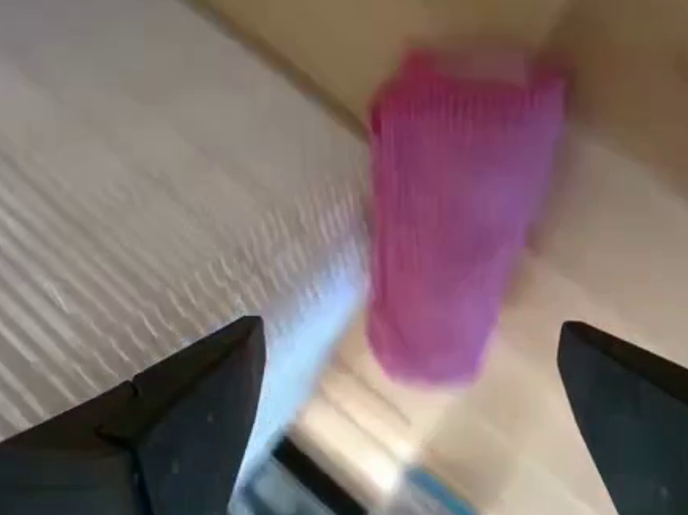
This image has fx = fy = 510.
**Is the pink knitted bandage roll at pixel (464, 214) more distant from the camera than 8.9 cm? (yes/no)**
yes

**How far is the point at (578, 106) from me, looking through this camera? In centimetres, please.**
13.2 cm or so.

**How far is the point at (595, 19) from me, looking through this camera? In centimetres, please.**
I'd estimate 11.8 cm.

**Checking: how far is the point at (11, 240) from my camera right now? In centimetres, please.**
The camera is 11.5 cm from the point at (11, 240).

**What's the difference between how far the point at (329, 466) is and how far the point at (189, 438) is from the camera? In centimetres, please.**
Roughly 30.4 cm.

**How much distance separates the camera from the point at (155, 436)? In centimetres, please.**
Close to 6.4 cm.

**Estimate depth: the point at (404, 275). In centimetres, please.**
Somewhere near 15.1 cm.

